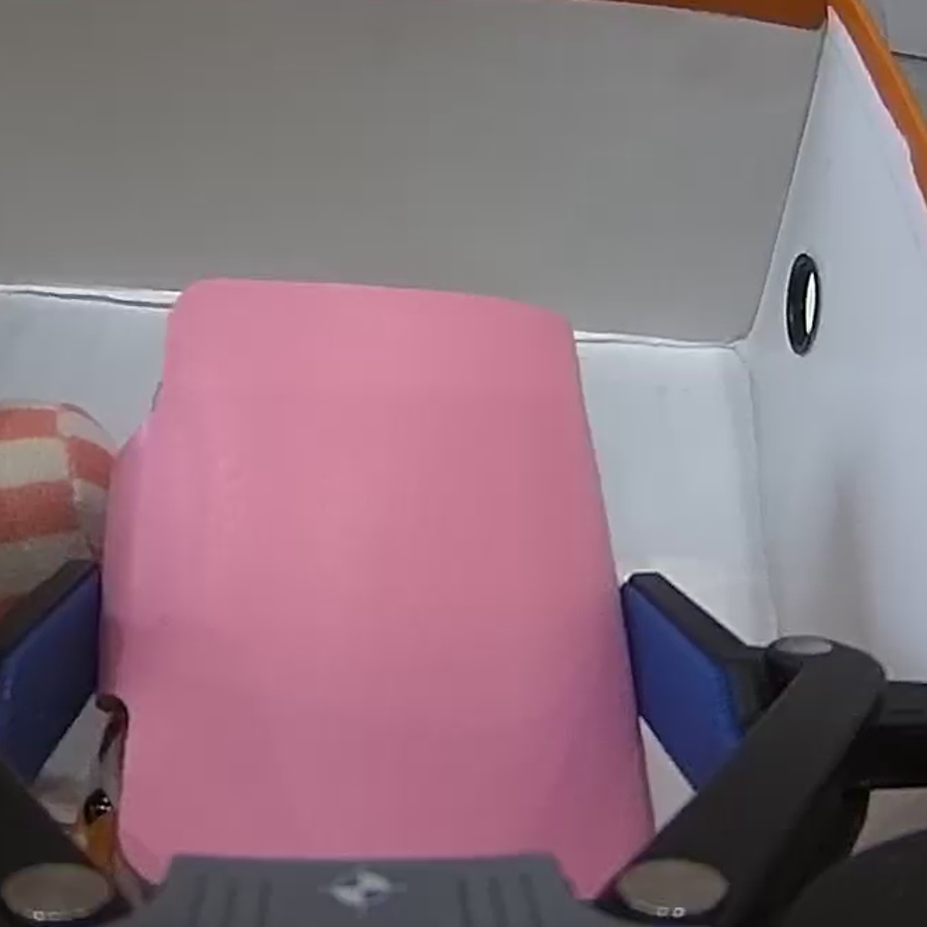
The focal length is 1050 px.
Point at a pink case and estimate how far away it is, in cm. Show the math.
Position in the image: (369, 545)
Endpoints: (102, 582), (616, 589)
Apparent span = √((616 − 102)² + (589 − 582)²) = 514 px
True span ≈ 6.6 cm
Distance from the camera = focal length × true span / apparent span = 1050 × 6.6 / 514 = 13.5 cm
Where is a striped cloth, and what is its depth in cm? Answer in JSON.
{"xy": [27, 488], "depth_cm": 18.6}
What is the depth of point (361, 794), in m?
0.109
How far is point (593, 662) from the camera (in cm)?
12.3
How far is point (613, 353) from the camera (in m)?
0.280
